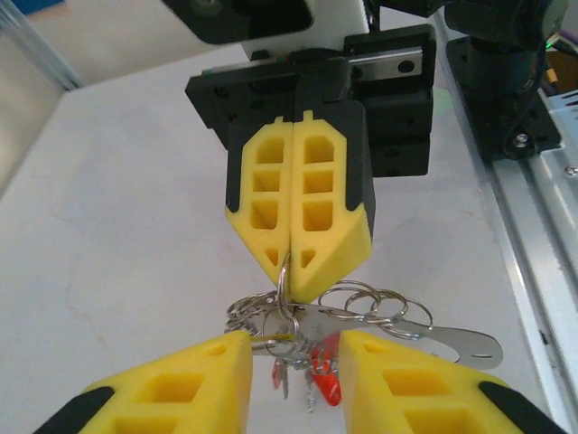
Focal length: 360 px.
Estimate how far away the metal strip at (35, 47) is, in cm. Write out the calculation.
Real size: about 4.8 cm
Opposite edges: (26, 56), (44, 40)
Size in pixels = sqrt((44 - 26)^2 + (56 - 40)^2) = 24 px
Distance = focal length * real size / size in pixels = 360 * 4.8 / 24 = 72.0 cm
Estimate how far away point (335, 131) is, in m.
0.123
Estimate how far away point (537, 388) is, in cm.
24.3
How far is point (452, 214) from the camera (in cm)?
33.1
